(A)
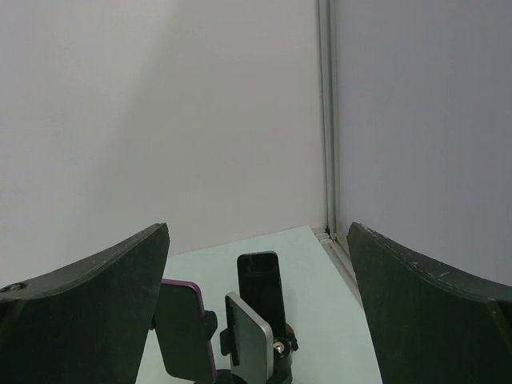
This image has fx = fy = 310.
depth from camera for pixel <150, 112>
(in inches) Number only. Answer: 25.8
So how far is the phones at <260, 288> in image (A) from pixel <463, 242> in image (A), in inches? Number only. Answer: 11.7
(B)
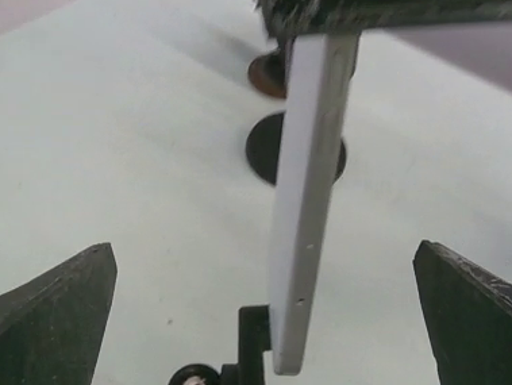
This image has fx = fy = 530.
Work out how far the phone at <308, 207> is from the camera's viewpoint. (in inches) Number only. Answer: 5.4
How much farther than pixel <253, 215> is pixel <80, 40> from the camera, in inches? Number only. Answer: 6.4
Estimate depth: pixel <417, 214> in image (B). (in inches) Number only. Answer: 21.6
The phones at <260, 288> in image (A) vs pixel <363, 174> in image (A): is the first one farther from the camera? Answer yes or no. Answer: no
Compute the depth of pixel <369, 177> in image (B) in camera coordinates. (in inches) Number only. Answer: 22.7
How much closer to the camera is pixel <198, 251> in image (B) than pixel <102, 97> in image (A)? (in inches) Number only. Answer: 4.9
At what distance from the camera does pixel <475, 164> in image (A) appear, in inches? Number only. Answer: 13.9
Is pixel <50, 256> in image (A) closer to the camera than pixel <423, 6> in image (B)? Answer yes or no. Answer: no
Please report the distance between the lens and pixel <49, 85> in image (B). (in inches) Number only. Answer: 24.9
